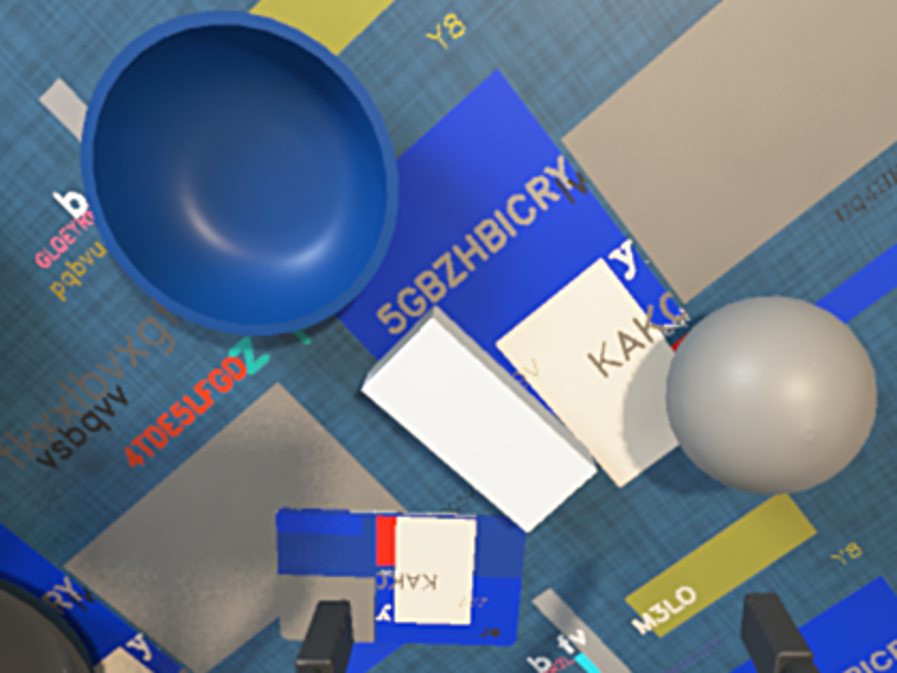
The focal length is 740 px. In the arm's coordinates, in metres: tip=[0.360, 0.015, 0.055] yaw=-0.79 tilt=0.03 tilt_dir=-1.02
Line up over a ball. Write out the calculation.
Ball: at (772, 396)
Going straight down, the gripper lands at: (523, 472)
Gap right in the picture ≈ 0.060 m
Gap up in the picture ≈ 0.036 m
Picture right, in the arm's axes = (cos(yaw), sin(yaw)) = (cos(-0.79), sin(-0.79)) = (0.704, -0.710)
Picture up, in the arm's axes = (-sin(yaw), cos(yaw)) = (0.710, 0.704)
Move = gap right × picture right + gap up × picture up = 0.060 × (0.704, -0.710) + 0.036 × (0.710, 0.704) = (0.068, -0.017) m
Target = tip + move = (0.360, 0.015) + (0.068, -0.017) = (0.428, -0.002) m
Distance to move = √(0.068² + (-0.017)²) = 0.070 m
Lined up to begin with (within 0.02 m)? 0.070 ≥ 0.02, so no
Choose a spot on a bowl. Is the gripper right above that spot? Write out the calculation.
Bowl: at (240, 171)
Going straight down, the gripper lands at: (523, 472)
Gap right in the picture ≈ -0.079 m
Gap up in the picture ≈ 0.091 m
Picture right, in the arm's axes = (cos(yaw), sin(yaw)) = (cos(-0.79), sin(-0.79)) = (0.704, -0.710)
Picture up, in the arm's axes = (-sin(yaw), cos(yaw)) = (0.710, 0.704)
Move = gap right × picture right + gap up × picture up = -0.079 × (0.704, -0.710) + 0.091 × (0.710, 0.704) = (0.009, 0.120) m
Target = tip + move = (0.360, 0.015) + (0.009, 0.120) = (0.369, 0.135) m
Distance to move = √(0.009² + 0.120²) = 0.120 m
Lined up (within 0.02 m)? 0.120 ≥ 0.02, so no
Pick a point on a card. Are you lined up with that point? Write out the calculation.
Card: at (402, 573)
Going straight down, the gripper lands at: (523, 472)
Gap right in the picture ≈ -0.042 m
Gap up in the picture ≈ -0.047 m
Picture right, in the arm's axes = (cos(yaw), sin(yaw)) = (cos(-0.79), sin(-0.79)) = (0.704, -0.710)
Picture up, in the arm's axes = (-sin(yaw), cos(yaw)) = (0.710, 0.704)
Move = gap right × picture right + gap up × picture up = -0.042 × (0.704, -0.710) + (-0.047) × (0.710, 0.704) = (-0.063, -0.003) m
Target = tip + move = (0.360, 0.015) + (-0.063, -0.003) = (0.297, 0.012) m
Distance to move = √((-0.063)² + (-0.003)²) = 0.063 m
Lined up (within 0.02 m)? 0.063 ≥ 0.02, so no
